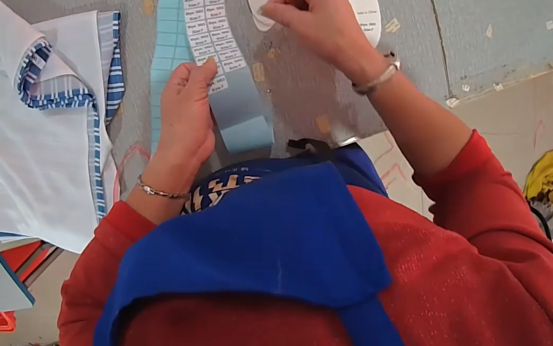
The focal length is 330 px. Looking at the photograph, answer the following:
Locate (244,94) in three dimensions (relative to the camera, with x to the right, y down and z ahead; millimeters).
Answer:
(-37, -90, 366)

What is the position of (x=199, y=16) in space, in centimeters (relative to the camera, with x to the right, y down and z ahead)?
(-9.4, -18.9, 35.7)

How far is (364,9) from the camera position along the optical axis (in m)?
0.382

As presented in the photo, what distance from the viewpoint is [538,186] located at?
4.718ft

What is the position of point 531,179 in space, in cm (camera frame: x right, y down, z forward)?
(141.4, 7.3, 141.2)

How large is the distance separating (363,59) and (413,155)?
0.402ft

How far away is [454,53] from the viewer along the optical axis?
16.22 inches

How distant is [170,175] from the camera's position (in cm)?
30.7

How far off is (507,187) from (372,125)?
0.221 meters

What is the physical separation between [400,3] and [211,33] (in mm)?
255

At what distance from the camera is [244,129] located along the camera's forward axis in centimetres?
38.3

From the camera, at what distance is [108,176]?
17.08 inches

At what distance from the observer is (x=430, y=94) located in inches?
17.20

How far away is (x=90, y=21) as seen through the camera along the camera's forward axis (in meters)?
0.333

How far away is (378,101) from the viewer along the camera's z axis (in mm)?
313
